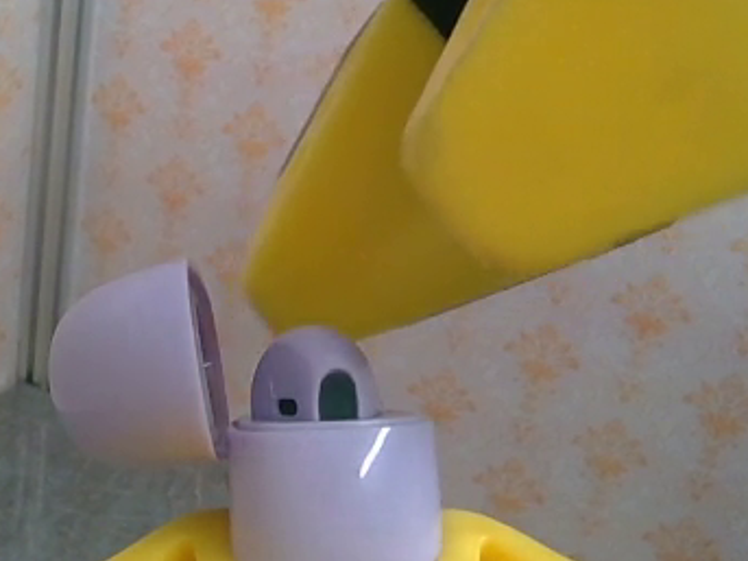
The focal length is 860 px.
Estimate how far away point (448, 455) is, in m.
0.737
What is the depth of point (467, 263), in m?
0.131
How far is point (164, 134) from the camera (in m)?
0.785
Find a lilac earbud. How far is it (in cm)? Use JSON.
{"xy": [310, 376], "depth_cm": 7.9}
